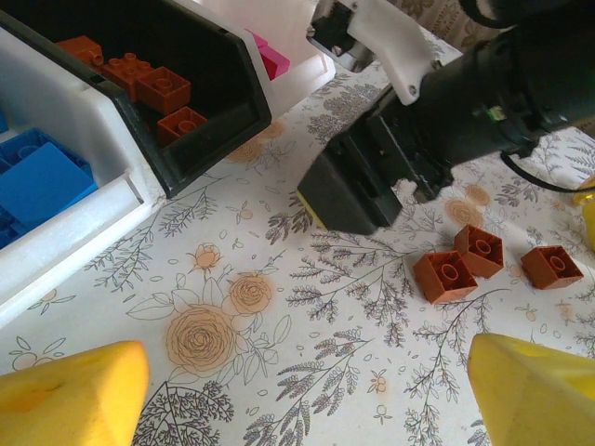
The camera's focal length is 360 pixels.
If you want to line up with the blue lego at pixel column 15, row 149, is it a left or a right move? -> That's left.
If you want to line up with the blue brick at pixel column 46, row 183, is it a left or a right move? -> That's left.
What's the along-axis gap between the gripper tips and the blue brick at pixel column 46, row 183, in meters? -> 0.105 meters more.
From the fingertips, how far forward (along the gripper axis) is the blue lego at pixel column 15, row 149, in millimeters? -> 154 millimeters forward.
